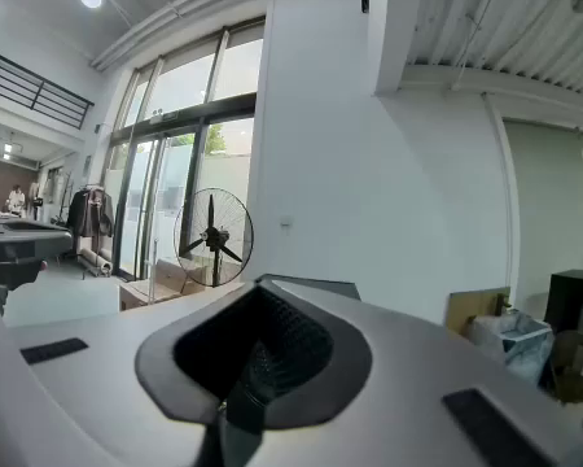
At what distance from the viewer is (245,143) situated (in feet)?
7.074

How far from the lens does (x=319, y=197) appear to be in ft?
5.367

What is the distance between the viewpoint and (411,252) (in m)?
1.487

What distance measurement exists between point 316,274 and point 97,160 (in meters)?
4.602

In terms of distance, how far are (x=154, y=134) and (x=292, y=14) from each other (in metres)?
2.811

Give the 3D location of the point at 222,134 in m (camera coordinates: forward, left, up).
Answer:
(2.232, 0.893, 1.279)

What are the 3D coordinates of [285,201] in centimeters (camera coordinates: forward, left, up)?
(170.3, 4.7, 27.4)

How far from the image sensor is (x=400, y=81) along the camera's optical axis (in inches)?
52.44

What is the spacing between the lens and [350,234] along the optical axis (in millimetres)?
1589

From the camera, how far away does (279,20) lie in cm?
164.4

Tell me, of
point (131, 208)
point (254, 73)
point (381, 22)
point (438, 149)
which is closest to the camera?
point (381, 22)

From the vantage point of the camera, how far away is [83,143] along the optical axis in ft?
8.931

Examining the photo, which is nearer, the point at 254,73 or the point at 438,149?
the point at 438,149

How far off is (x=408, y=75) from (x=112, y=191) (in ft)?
15.712

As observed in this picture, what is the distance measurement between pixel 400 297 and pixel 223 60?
3.849 metres

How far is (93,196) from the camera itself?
2.236 meters

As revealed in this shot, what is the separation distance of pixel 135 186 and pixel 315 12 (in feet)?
12.517

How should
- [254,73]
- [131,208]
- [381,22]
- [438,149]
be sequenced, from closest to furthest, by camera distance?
1. [381,22]
2. [438,149]
3. [254,73]
4. [131,208]

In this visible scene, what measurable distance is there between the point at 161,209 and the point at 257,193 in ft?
5.577

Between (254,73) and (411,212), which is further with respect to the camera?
(254,73)

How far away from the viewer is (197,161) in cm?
226.1

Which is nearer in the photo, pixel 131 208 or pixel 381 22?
pixel 381 22

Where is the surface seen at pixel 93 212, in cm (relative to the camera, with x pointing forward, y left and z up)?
(227.0, 318.9, 16.7)
